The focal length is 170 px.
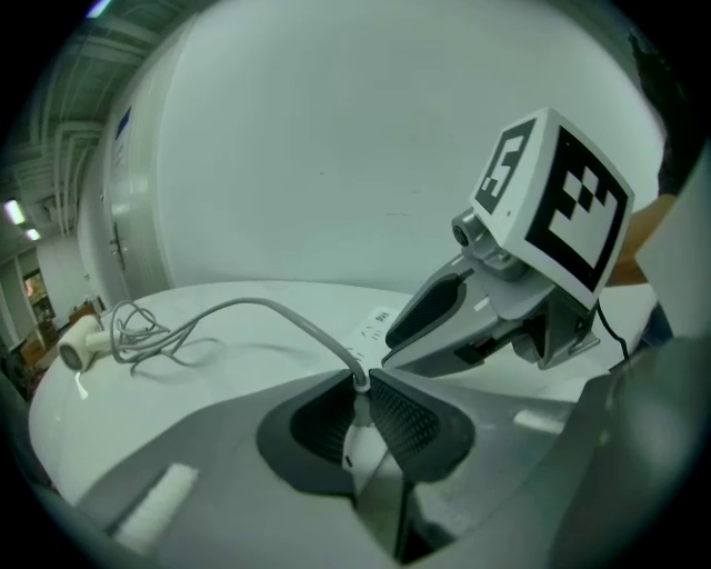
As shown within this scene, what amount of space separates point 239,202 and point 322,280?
299 millimetres

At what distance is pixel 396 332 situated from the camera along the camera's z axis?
0.163 meters

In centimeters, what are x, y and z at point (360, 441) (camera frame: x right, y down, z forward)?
(0.2, 13.4, 11.3)

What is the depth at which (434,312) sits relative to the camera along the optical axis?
15.0cm

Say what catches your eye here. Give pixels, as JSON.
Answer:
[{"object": "cord", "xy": [269, 302]}, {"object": "plug", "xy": [362, 411]}]

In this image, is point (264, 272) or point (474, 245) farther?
point (264, 272)

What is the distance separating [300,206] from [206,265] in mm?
388

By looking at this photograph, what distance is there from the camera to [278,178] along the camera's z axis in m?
0.325

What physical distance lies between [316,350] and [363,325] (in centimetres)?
7.1

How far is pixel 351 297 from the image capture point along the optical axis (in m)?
0.343

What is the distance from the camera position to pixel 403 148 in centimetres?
27.9

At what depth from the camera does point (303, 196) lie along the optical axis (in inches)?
13.28

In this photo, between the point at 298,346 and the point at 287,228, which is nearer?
the point at 298,346

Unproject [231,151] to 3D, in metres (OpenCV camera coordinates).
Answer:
(-0.320, -0.340, 0.299)

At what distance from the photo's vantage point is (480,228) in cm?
11.3

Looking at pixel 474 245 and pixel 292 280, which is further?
pixel 292 280

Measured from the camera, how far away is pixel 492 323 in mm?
78

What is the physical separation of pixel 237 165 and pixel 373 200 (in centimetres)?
35.7
